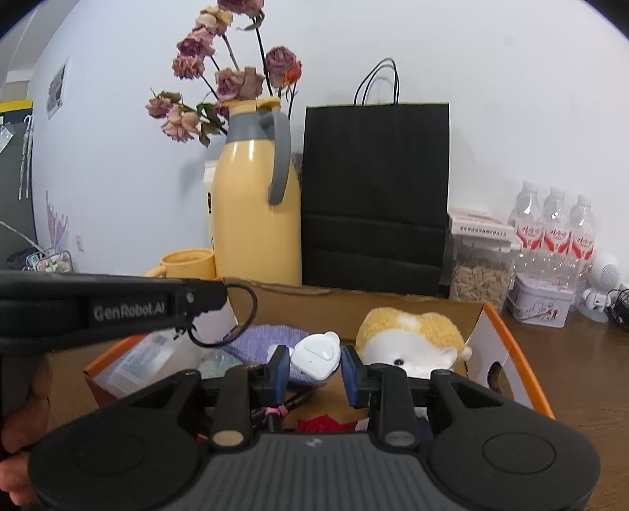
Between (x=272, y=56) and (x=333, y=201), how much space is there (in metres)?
0.273

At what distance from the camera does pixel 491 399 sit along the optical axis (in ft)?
0.224

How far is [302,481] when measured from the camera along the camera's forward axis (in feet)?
0.144

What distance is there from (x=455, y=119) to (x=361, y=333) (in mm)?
460

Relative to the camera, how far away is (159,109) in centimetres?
48.3

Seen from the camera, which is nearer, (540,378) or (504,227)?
(540,378)

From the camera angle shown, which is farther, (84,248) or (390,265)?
(84,248)

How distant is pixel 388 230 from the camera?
0.457m

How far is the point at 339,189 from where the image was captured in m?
0.474

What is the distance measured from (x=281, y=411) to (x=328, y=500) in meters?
0.198

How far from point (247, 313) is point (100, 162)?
1.102 metres

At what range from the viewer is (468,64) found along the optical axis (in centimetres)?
38.3

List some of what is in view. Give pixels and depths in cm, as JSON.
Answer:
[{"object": "white packet", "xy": [138, 362], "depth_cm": 17.6}, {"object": "box", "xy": [507, 354], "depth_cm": 20.9}, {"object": "purple cloth", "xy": [260, 342], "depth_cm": 32.3}]

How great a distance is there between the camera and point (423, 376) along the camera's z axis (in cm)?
16.6

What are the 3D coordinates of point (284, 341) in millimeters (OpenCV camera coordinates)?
(-35, 65, 323)

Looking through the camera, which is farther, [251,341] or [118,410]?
[251,341]

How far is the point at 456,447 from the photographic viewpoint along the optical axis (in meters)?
0.049

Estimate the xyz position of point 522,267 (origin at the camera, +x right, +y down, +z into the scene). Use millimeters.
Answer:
(369, -28, 428)
